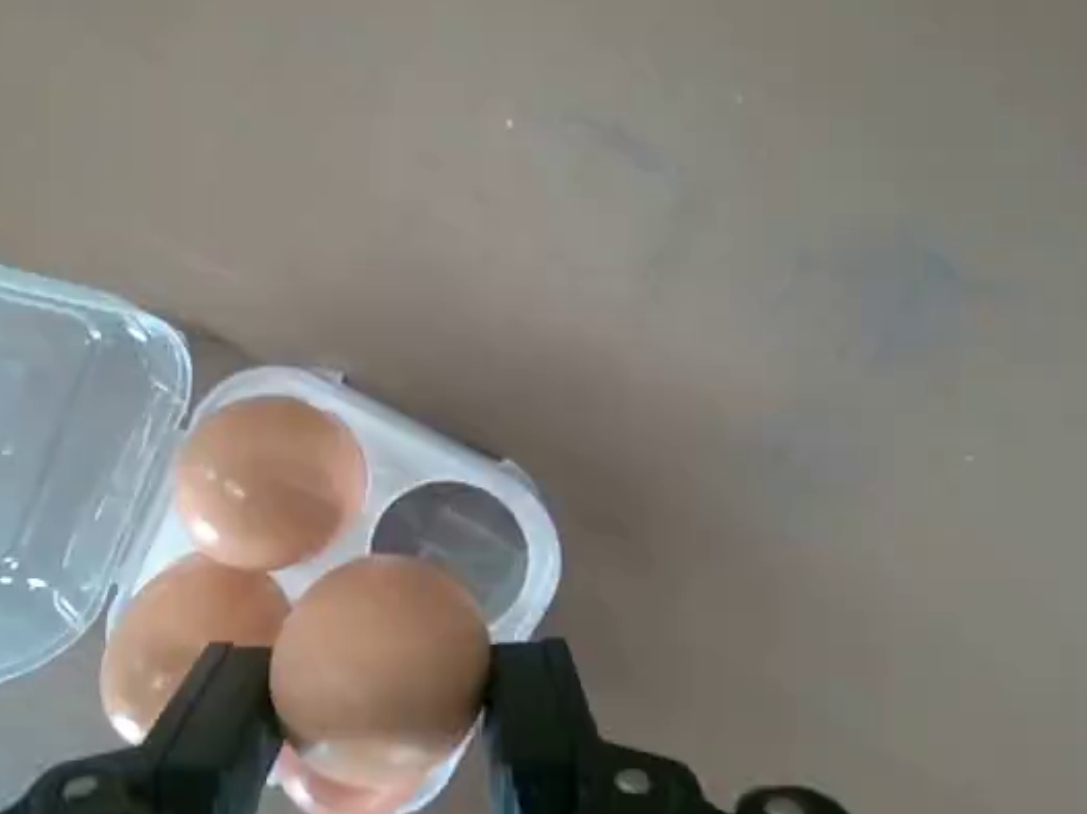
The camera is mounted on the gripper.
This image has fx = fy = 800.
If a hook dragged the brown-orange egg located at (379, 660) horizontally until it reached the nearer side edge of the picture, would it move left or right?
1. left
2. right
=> 1
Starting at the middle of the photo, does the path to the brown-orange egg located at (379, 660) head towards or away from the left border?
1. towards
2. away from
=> 1
